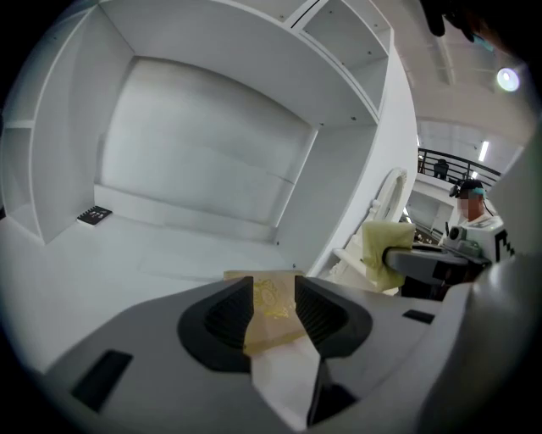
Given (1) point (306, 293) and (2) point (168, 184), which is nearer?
(1) point (306, 293)

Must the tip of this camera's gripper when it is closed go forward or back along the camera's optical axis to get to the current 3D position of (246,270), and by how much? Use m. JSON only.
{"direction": "forward", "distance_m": 0.168}

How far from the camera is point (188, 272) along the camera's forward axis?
241 millimetres

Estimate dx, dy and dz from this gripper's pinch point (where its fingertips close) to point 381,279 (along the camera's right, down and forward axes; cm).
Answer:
(12.7, 2.6, 1.1)

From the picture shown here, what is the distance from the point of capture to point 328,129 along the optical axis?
14.98 inches

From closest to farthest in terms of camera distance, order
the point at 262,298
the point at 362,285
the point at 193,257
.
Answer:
the point at 262,298 → the point at 193,257 → the point at 362,285

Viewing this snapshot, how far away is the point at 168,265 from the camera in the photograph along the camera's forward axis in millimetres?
232

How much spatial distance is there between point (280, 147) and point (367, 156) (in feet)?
0.930

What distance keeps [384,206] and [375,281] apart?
0.969 metres

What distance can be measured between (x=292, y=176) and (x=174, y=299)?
502mm

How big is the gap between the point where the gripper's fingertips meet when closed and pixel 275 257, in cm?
34.5

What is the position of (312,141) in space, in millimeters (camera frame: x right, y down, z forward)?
(154, -292, 453)

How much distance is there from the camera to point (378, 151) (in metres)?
0.638

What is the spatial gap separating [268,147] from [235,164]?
0.126 metres

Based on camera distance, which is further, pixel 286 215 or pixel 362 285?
pixel 362 285

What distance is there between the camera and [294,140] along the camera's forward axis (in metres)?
0.432

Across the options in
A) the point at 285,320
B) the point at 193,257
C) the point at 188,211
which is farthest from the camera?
the point at 188,211

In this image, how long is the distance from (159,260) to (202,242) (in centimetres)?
13.6

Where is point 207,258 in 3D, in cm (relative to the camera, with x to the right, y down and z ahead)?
(-17.2, 11.4, 30.5)

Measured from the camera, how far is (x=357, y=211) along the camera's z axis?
0.776m

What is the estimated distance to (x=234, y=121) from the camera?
33.5cm

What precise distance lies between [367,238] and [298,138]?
43.9 centimetres

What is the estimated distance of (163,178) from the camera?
314mm

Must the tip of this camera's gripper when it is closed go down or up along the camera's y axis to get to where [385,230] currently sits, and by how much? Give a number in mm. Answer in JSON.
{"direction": "up", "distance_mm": 36}

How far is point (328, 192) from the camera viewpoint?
0.349 meters

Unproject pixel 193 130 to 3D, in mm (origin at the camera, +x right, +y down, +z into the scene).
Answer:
(-236, -252, 302)

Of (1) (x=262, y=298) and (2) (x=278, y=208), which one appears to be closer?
(1) (x=262, y=298)
